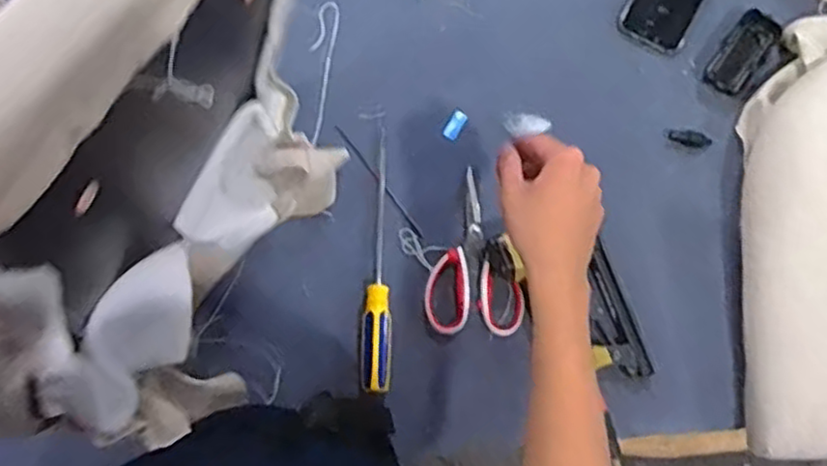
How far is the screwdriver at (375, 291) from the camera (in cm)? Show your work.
Opposite edges: (382, 129), (382, 394)
Real size parallel to the image plane ≈ 29.0 cm
Size in the image = 394 - 129 = 265 px
Focal length ≈ 700 px
Distance from the camera = focal length × real size / size in the image = 700 × 29.0 / 265 = 76.6 cm
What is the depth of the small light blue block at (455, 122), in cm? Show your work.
Opposite edges: (463, 111), (446, 139)
Real size parallel to the image plane ≈ 3.7 cm
Size in the image = √((463 - 446)² + (139 - 111)²) = 33 px
Distance from the camera = focal length × real size / size in the image = 700 × 3.7 / 33 = 78.5 cm
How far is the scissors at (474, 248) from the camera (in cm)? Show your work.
Opposite edges: (469, 165), (463, 328)
Real size parallel to the image plane ≈ 18.1 cm
Size in the image = √((469 - 463)² + (328 - 165)²) = 163 px
Distance from the camera = focal length × real size / size in the image = 700 × 18.1 / 163 = 77.7 cm
